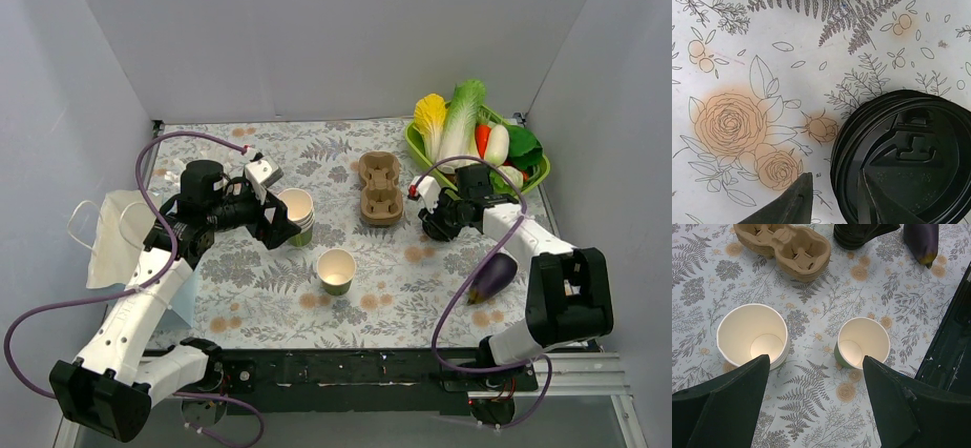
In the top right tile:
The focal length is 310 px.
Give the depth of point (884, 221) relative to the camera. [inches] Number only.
3.3
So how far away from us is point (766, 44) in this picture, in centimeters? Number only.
18.8
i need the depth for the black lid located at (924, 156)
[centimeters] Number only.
17.8
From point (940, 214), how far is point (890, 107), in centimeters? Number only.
7.7
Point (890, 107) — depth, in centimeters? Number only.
16.4
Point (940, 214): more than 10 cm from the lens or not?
Yes.
